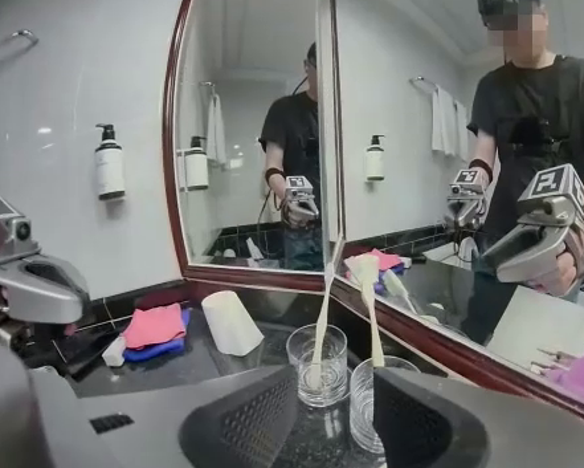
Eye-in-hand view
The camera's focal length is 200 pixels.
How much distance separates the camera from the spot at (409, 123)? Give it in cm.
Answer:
Roughly 78.4 cm
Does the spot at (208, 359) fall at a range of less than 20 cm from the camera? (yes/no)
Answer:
No
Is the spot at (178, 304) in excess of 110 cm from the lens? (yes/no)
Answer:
No
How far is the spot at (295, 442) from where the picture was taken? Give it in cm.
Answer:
Roughly 16.5 cm
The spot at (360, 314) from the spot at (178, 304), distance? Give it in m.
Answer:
Roughly 0.489 m
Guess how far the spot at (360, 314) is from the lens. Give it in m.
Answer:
Roughly 0.256 m
